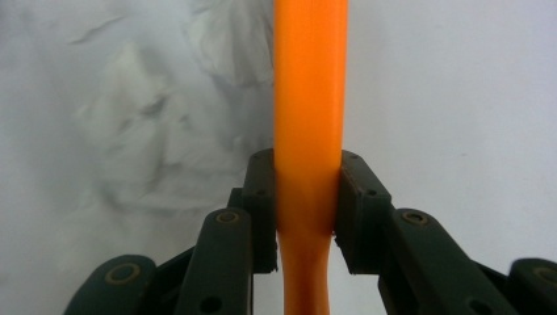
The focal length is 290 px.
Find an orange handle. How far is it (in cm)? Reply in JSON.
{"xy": [310, 20], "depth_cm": 7.9}
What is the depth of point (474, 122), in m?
0.180
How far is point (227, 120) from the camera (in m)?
0.147
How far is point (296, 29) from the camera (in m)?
0.080
